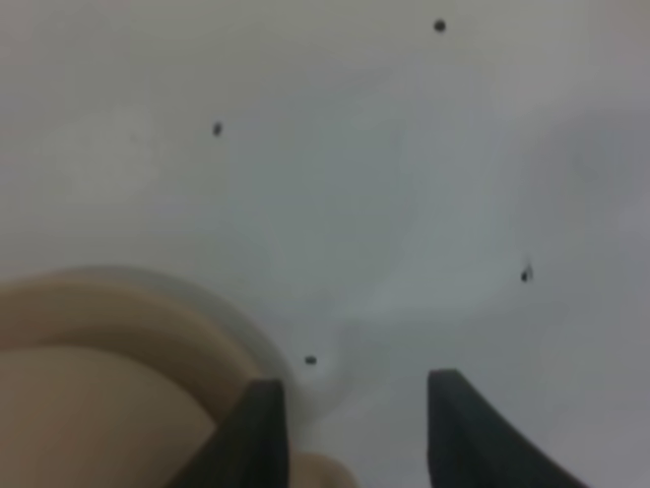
depth from camera for the spot at (249, 341)
Tell me briefly.
Around 16.4 centimetres.
What's the z-distance of the spot at (414, 153) from the camera? Answer in a sentence.
The camera is 15.8 centimetres from the spot at (414, 153).
How far is the spot at (504, 204) from me, looking through this camera? Tell me briefly.
Around 16.0 centimetres.
Could you estimate how far the spot at (493, 276) is from the camera? Answer in a sentence.
The camera is 16.2 centimetres from the spot at (493, 276).
So how far away from us is the spot at (610, 107) in this picture? Answer in a sentence.
Its depth is about 15.8 centimetres.
So how far away from us is the spot at (296, 192) in this picture? Answer in a sentence.
It's roughly 15.9 centimetres from the lens.
In this picture, how far from the camera is the spot at (601, 347)? Answer in a sentence.
It's roughly 16.5 centimetres from the lens.
